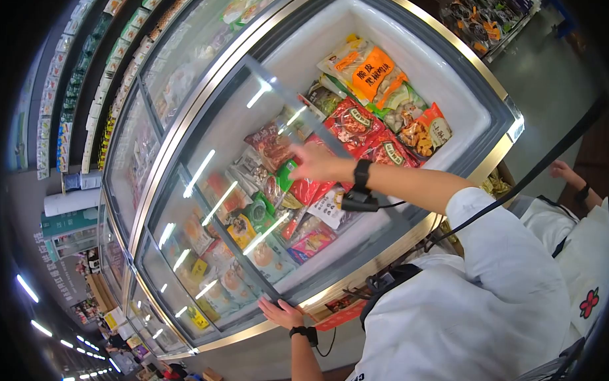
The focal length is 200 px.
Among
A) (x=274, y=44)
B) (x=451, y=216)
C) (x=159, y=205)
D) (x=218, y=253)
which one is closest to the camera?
(x=451, y=216)

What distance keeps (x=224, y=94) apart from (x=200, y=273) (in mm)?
1088

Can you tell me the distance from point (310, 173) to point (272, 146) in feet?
1.650

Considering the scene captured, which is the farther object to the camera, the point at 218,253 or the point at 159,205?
the point at 218,253

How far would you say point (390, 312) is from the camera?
1.066 feet

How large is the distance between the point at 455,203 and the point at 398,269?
29.3cm

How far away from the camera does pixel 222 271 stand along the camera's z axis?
0.952 m

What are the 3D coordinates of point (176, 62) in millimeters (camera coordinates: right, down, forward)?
(-1413, -1398, 1554)

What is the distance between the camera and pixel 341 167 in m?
0.364

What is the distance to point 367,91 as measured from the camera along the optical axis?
0.708 meters

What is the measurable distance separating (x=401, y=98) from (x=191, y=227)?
4.173ft

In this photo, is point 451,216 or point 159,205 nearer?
point 451,216

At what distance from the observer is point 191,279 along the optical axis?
40.79 inches

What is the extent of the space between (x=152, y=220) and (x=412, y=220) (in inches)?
42.98

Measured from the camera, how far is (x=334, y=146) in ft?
1.632

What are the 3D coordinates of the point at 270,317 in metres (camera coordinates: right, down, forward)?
(-0.120, 0.428, 0.583)

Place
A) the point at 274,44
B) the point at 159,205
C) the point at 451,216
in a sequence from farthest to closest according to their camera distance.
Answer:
1. the point at 159,205
2. the point at 274,44
3. the point at 451,216

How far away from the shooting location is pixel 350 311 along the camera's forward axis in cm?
63.9

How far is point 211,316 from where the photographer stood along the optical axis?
100.4 cm

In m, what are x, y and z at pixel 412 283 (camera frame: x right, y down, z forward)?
(0.217, 0.188, 0.339)

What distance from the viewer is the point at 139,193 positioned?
1036mm

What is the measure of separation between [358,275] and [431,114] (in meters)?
0.677
